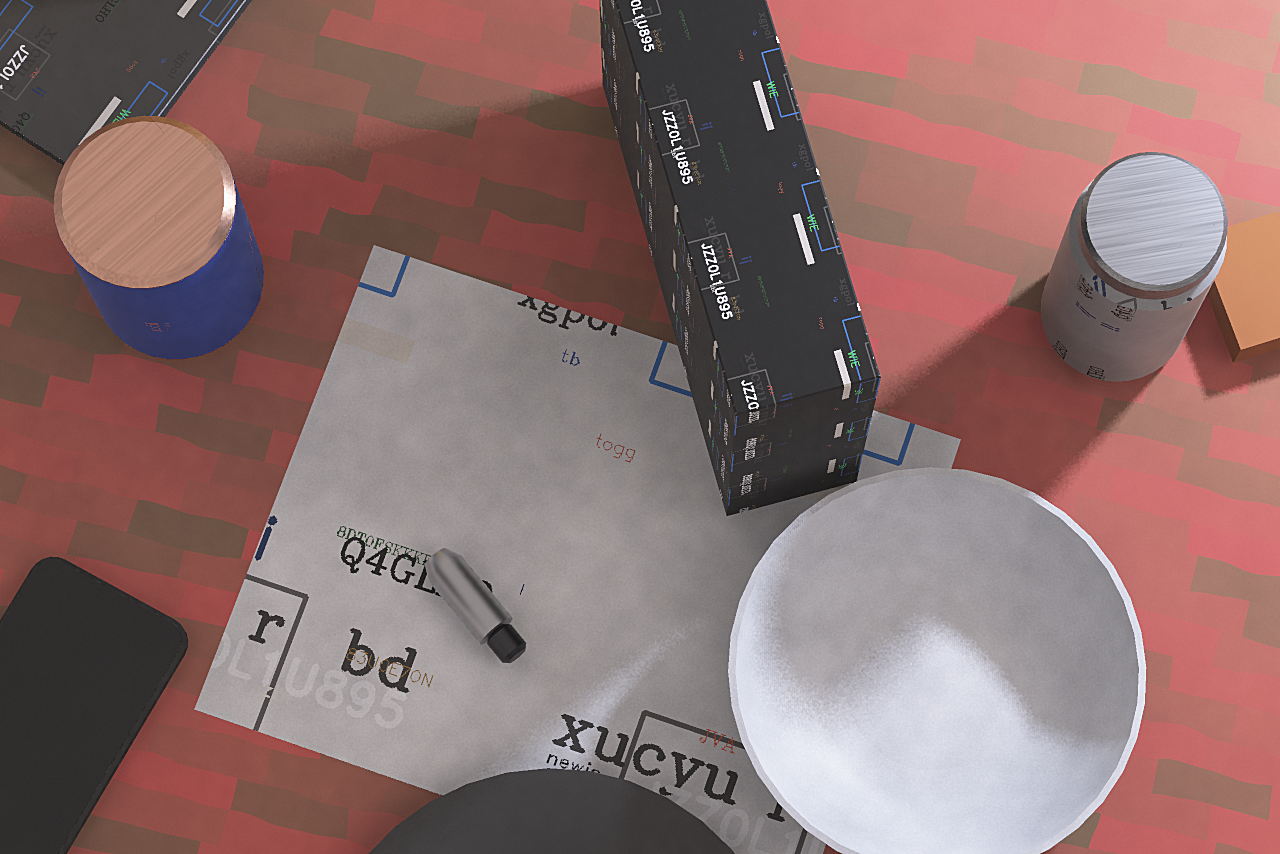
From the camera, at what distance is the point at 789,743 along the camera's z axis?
1.391 m

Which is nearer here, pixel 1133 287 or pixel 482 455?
pixel 1133 287

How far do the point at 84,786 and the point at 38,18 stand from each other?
34.4 centimetres

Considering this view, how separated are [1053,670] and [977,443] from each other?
0.346ft

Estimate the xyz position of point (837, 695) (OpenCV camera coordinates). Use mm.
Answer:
(83, 113, 1410)

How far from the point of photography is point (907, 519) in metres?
1.412

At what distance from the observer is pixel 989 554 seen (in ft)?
4.644

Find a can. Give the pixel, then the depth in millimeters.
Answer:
(160, 236), 1354 millimeters

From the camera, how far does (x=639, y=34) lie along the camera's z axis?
1.319 m

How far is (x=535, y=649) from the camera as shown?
1420mm

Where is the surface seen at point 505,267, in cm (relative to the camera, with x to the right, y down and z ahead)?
(-5.9, -7.0, 146.5)

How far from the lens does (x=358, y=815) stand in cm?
140.2

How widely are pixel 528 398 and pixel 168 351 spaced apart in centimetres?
15.6

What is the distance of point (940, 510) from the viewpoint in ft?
4.626

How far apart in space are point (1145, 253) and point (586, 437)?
0.261 m

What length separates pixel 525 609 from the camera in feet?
4.673

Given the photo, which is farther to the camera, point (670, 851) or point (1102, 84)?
point (1102, 84)

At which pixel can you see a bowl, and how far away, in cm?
(937, 668), 141.3 cm
